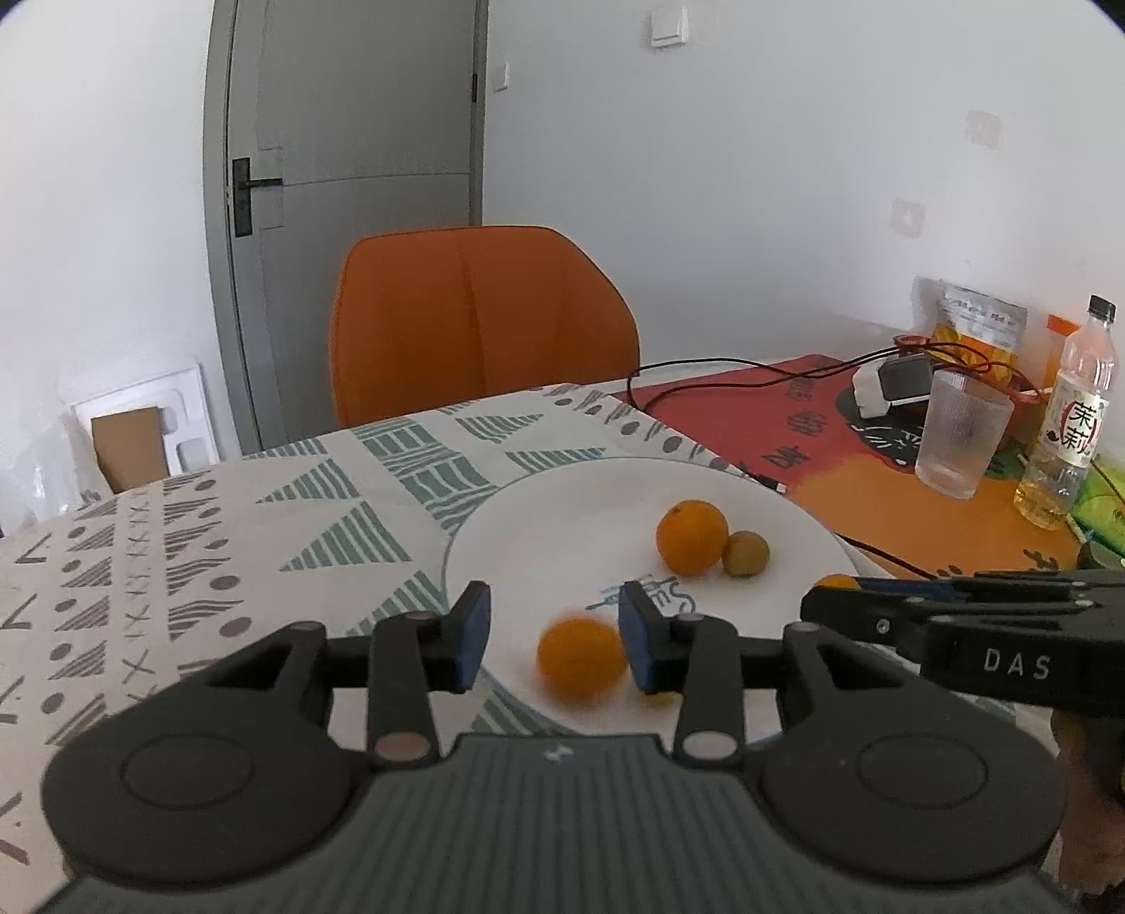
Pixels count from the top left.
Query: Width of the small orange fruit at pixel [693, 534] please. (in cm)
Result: Roughly 4.0 cm
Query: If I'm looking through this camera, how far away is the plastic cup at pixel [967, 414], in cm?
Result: Roughly 35.3 cm
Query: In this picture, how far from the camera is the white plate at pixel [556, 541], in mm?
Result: Roughly 288 mm
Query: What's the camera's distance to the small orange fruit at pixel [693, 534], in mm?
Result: Roughly 267 mm
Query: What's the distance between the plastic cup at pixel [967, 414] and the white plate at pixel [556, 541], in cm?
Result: Roughly 37.2 cm
